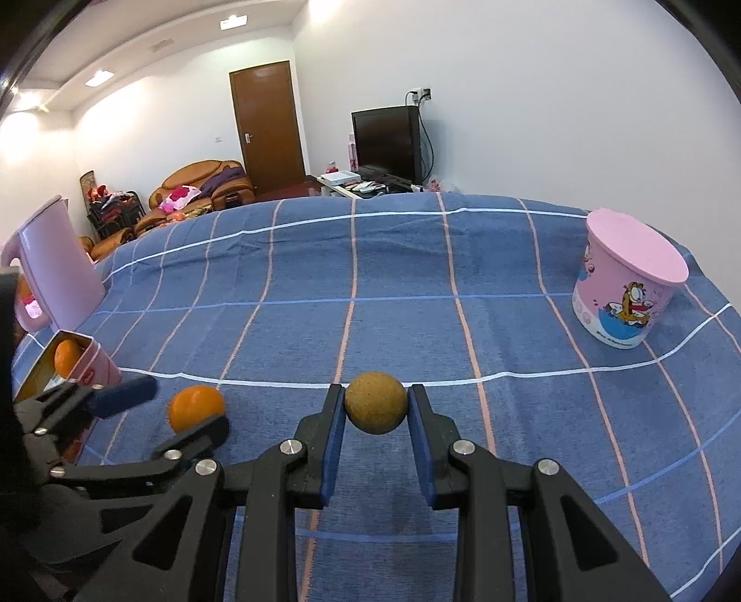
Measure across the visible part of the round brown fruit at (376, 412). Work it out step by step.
True size ≈ 2.5 cm
Edge pixels: (376, 372), (376, 435)
Size in the image = 435 - 372 = 63 px
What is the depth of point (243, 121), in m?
2.979
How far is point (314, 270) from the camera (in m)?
0.267
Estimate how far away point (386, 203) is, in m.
0.270
